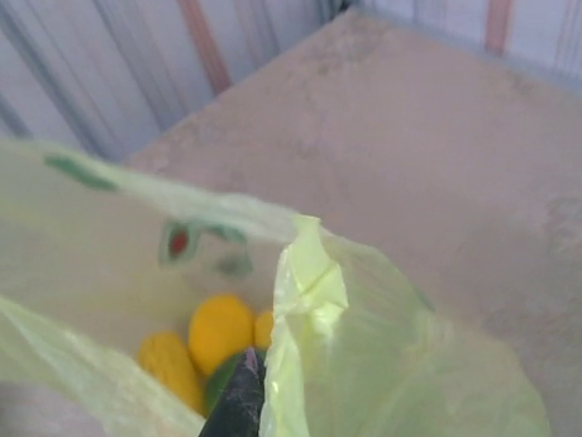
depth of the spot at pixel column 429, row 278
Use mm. Approx. 471 millimetres
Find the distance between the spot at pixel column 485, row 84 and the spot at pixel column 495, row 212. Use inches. Approx. 8.0 inches
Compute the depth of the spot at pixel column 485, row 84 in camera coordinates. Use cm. Approx. 62.1 centimetres
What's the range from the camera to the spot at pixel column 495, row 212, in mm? Approx. 500 millimetres
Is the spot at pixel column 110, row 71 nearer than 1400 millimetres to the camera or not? Yes
